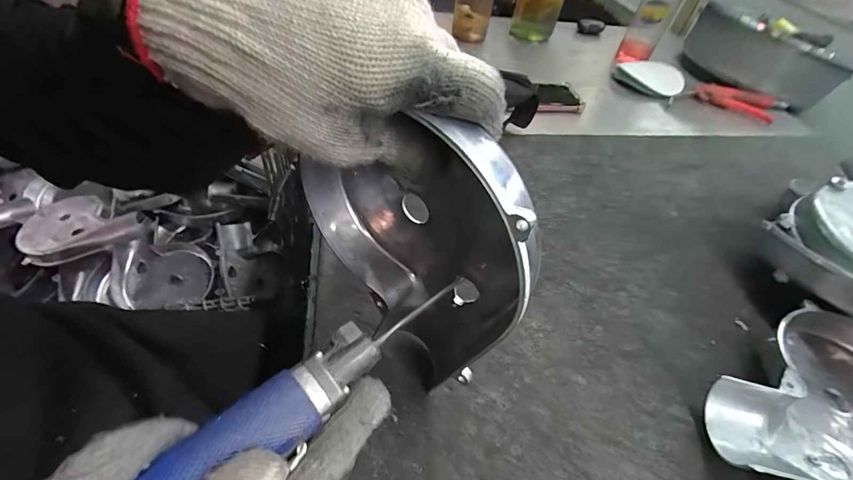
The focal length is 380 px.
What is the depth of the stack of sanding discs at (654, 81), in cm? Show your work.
Opposite edges: (615, 71), (685, 85)
Physical span ≈ 13.1 cm
Span in pixels = √((685 - 615)² + (85 - 71)²) = 71 px
Depth = focal length · physical span / span in pixels = 380 · 13.1 / 71 = 70.1 cm
